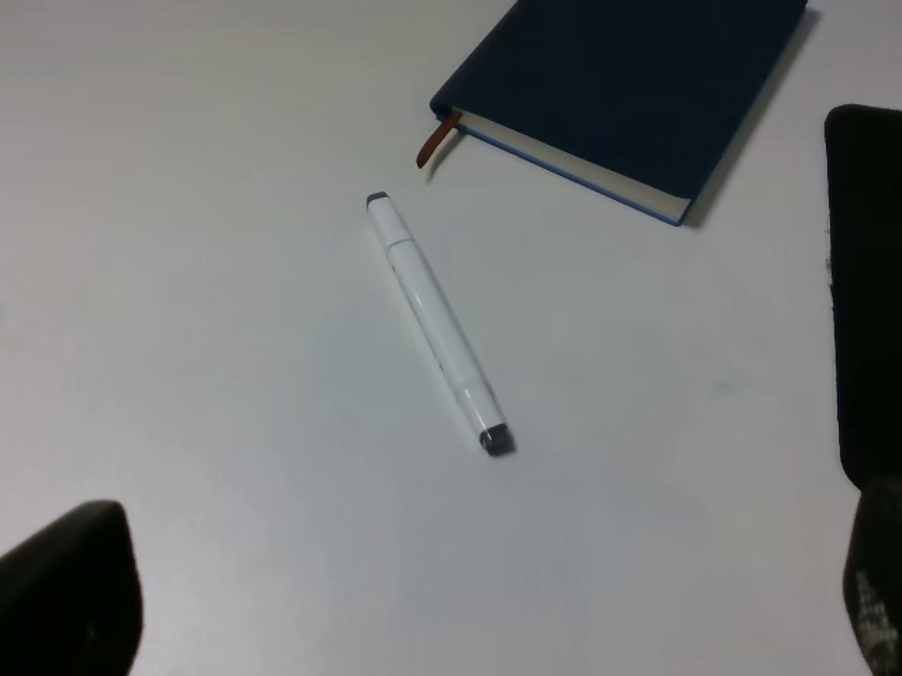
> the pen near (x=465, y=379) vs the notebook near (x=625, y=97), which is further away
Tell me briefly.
I think the notebook.
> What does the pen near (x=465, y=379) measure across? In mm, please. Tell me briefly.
roughly 17 mm
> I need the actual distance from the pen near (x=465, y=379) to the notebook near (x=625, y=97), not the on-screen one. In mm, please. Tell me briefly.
196 mm
